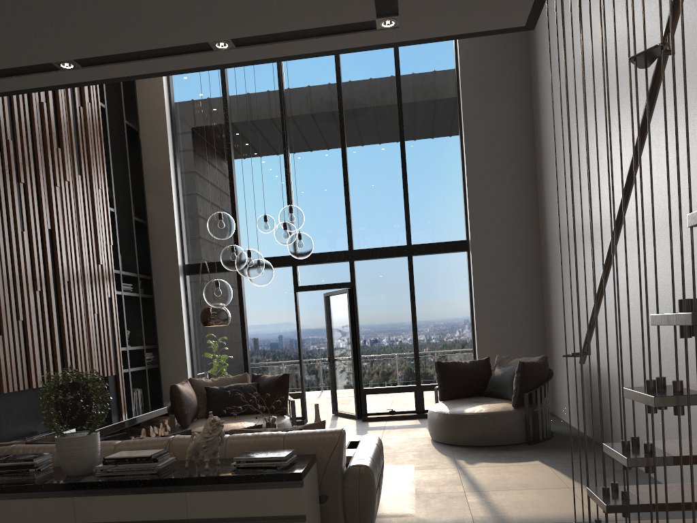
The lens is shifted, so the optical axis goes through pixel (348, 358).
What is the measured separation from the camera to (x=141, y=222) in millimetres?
8691

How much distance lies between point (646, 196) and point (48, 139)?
226 inches

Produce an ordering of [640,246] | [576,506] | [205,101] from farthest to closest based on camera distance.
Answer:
1. [205,101]
2. [640,246]
3. [576,506]

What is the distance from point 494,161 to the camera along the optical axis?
327 inches

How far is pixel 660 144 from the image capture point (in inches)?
166

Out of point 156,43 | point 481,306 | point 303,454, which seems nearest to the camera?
point 156,43

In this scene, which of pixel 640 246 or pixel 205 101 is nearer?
pixel 640 246

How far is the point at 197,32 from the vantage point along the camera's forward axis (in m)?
2.52

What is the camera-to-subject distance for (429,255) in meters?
8.73

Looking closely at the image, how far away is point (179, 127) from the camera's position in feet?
29.6

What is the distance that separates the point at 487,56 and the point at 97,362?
21.5 feet

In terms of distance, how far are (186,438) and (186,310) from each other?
6067 mm

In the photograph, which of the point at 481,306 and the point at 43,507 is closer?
the point at 43,507

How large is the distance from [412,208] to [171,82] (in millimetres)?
4107

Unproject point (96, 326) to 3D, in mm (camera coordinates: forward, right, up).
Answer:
(6984, -2948, 375)

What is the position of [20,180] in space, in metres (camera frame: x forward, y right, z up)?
(5.76, -3.17, 1.72)

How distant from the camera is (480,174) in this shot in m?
8.32

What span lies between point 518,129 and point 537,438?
4.44 meters

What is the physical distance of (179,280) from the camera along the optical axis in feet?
29.2

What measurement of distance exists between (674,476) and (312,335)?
22819 mm

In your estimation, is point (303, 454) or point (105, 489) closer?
point (105, 489)

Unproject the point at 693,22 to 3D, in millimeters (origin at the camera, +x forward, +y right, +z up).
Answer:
(3641, 2107, 2051)

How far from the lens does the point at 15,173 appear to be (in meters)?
5.73
